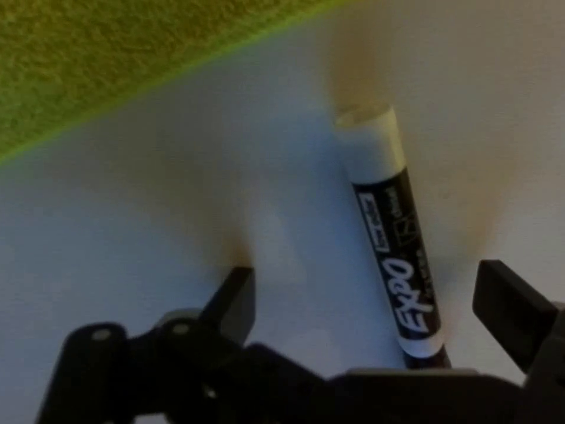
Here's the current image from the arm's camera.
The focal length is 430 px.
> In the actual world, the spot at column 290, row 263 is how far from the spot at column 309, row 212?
0.020 metres.
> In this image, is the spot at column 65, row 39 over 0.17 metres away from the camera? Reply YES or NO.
NO.
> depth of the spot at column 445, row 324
0.173 metres.
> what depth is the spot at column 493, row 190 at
0.152 metres.
